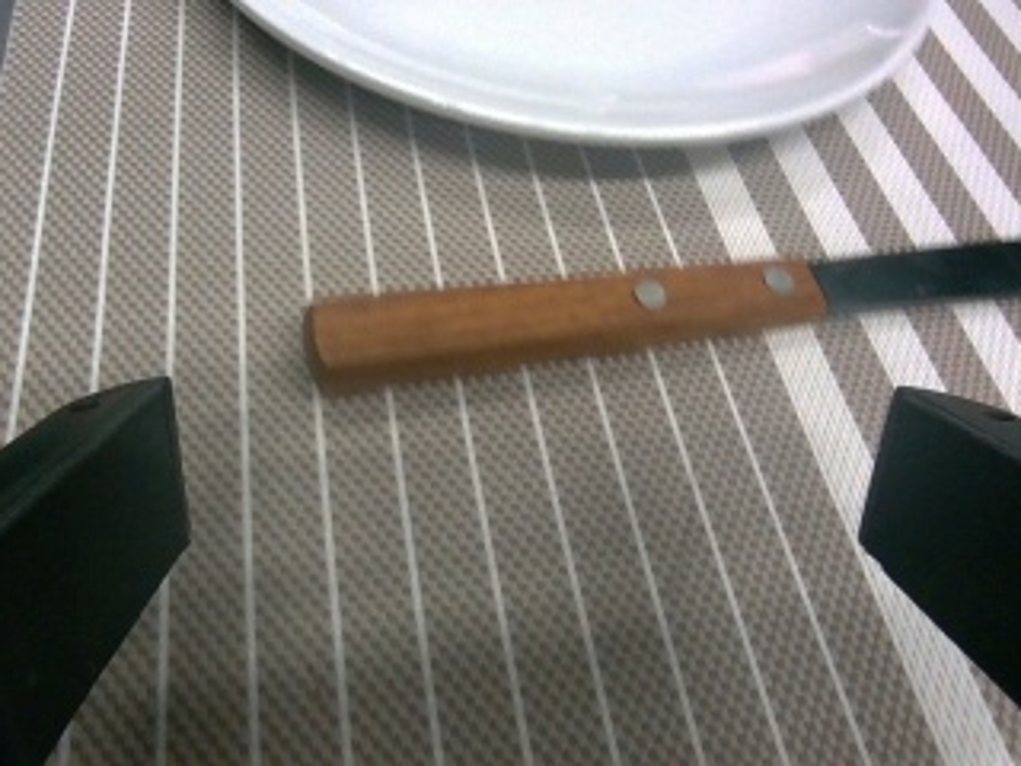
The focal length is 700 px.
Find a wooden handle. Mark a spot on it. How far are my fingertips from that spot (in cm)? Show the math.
Where the fingertips would meet: at (518, 429), depth ≈ 11.4 cm
Wooden handle: at (429, 333), depth ≈ 11.9 cm
Ahead = object depth - fingertip depth = 11.9 - 11.4 = 0.5 cm
Right of the fingertips ≈ -1.5 cm
Down from the fingertips ≈ -1.6 cm
Distance = √(ahead² + right² + down²) = √(0.5² + (-1.5)² + (-1.6)²) = 2.2 cm
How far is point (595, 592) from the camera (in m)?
0.113
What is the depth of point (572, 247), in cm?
14.6
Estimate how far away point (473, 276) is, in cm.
14.0
